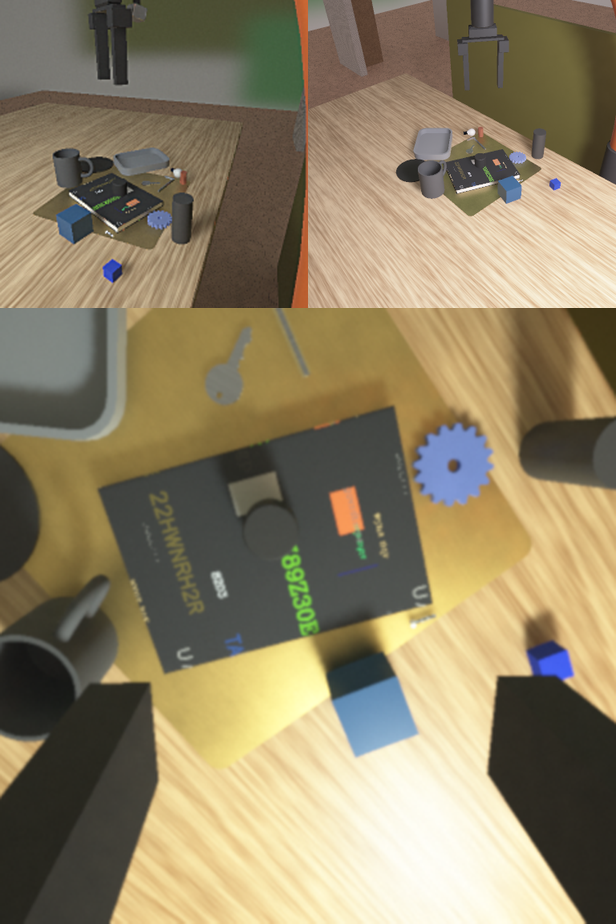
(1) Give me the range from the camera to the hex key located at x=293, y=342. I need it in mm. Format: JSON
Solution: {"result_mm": 340}
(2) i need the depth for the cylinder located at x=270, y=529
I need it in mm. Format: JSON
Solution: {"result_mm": 332}
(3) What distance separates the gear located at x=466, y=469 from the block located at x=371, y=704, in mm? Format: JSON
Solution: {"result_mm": 166}
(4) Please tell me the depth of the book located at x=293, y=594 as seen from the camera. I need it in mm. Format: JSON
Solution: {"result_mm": 379}
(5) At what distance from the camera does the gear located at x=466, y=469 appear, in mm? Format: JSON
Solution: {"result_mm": 368}
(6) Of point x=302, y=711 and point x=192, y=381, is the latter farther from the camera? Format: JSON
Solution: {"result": false}
